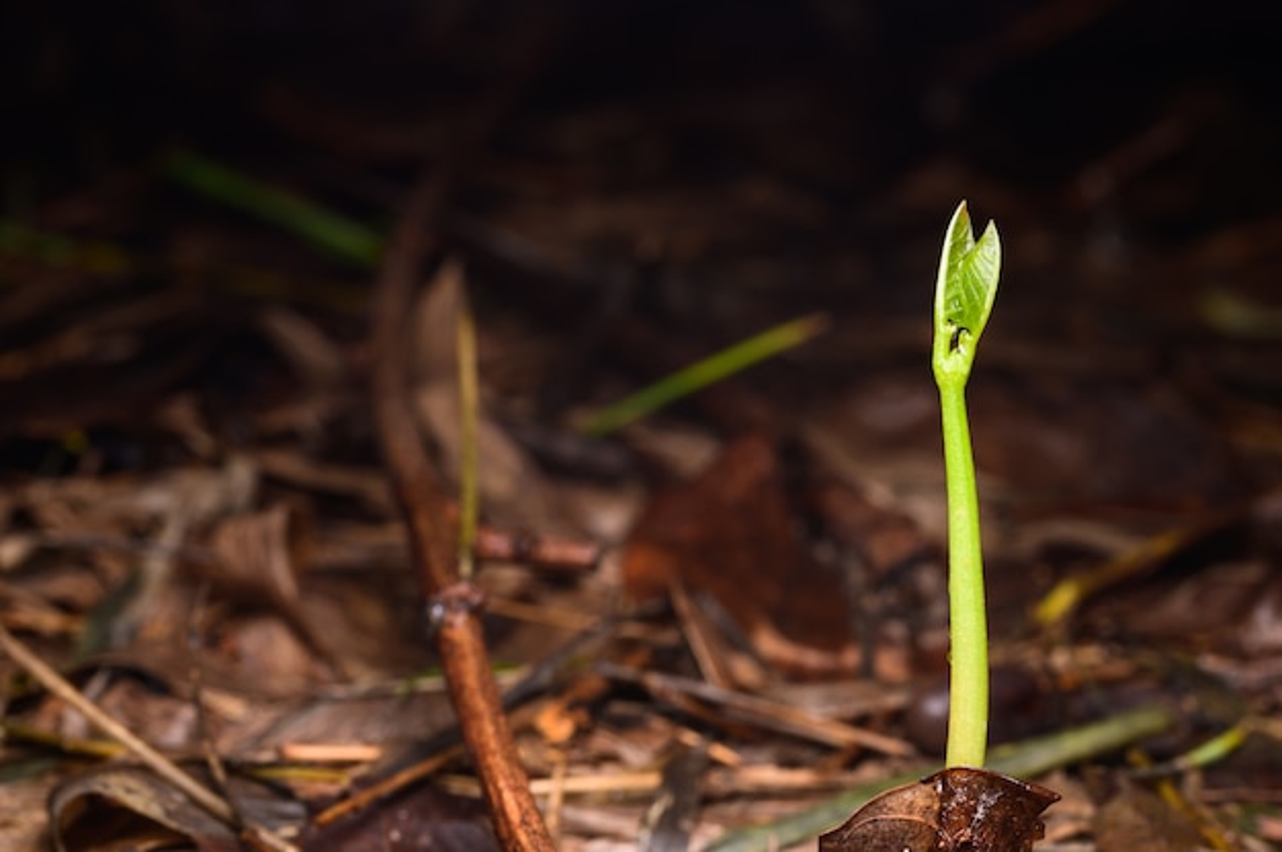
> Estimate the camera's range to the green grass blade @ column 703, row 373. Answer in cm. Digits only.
38.5
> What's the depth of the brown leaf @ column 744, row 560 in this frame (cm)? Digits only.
33.3
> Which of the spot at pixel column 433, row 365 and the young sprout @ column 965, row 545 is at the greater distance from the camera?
spot at pixel column 433, row 365
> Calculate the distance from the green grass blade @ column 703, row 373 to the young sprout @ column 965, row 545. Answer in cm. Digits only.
16.3
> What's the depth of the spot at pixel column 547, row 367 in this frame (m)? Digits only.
0.409
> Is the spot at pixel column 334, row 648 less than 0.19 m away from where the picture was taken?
No.
